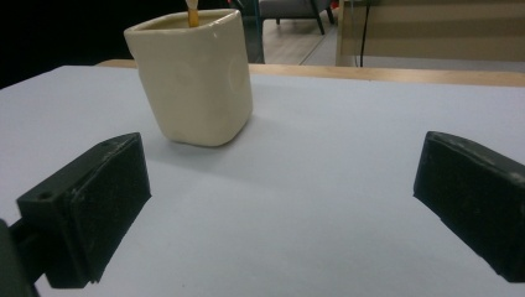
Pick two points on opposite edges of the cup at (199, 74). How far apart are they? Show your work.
True size ≈ 9.7 cm
Edges: (146, 94), (246, 57)
Size in the image = √((246 - 146)² + (94 - 57)²) = 107 px
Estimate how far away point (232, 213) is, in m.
0.19
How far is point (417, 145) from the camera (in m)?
0.23
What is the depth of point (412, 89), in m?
0.31
